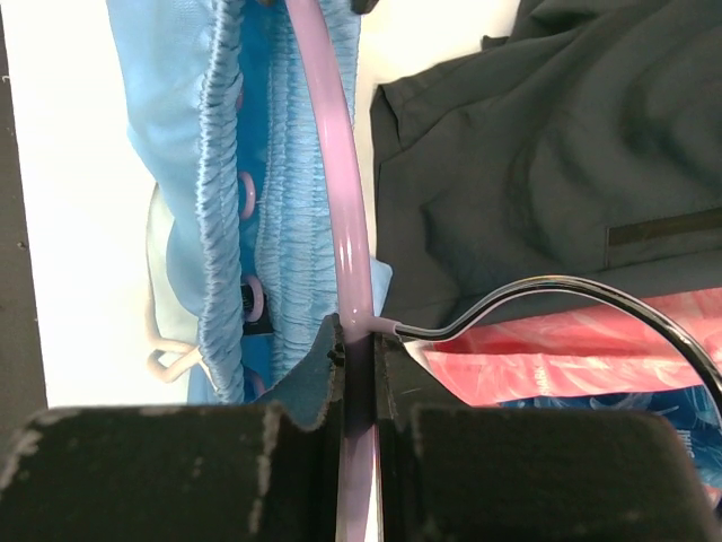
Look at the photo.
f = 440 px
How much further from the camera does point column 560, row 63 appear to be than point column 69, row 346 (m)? About 0.063 metres
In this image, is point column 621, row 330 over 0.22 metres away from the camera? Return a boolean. True
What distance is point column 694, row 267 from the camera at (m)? About 0.230 metres
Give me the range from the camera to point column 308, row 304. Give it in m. About 0.187 metres
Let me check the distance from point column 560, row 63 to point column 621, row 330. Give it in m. About 0.243 metres
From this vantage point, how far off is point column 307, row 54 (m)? About 0.125 metres
